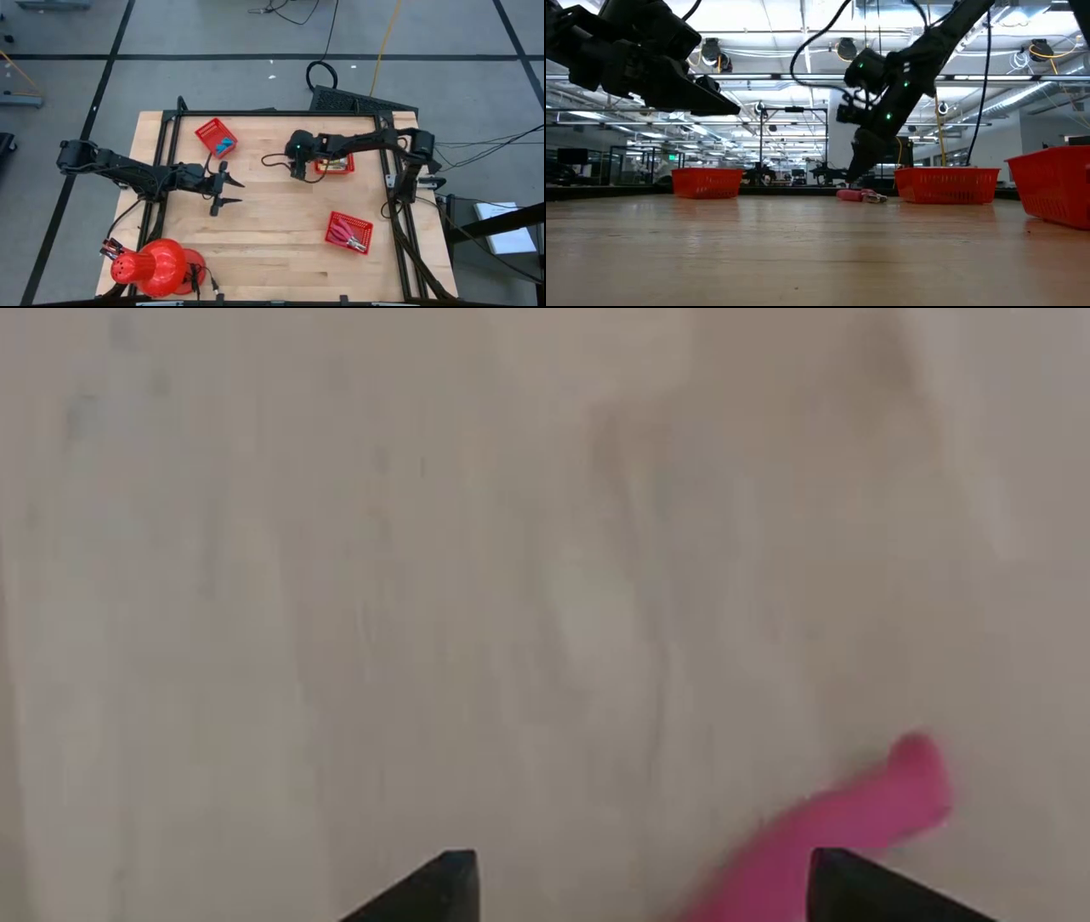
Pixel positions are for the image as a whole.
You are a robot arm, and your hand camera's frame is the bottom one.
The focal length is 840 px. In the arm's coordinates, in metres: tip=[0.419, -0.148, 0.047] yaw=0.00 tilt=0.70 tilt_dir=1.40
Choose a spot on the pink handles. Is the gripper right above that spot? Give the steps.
Pink handles: pixel (780, 913)
Spot straight below the gripper: (587, 918)
Error right in the picture ~ 0.032 m
Error up in the picture ~ 0.000 m
Picture right, in the arm's axes = (cos(yaw), sin(yaw)) = (cos(0.00), sin(0.00)) = (1.000, 0.000)
Picture up, in the arm's axes = (-sin(yaw), cos(yaw)) = (0.000, 1.000)
Move = error right * picture right + error up * picture up = 0.032 * (1.000, 0.000) + 0.000 * (0.000, 1.000) = (0.032, 0.000) m
New position = tip + move = (0.419, -0.148) + (0.032, 0.000) = (0.451, -0.148) m
Length of the move = sqrt(0.032**2 + 0.000**2) = 0.032 m
Lined up (within 0.02 m)? 0.032 >= 0.02, so no
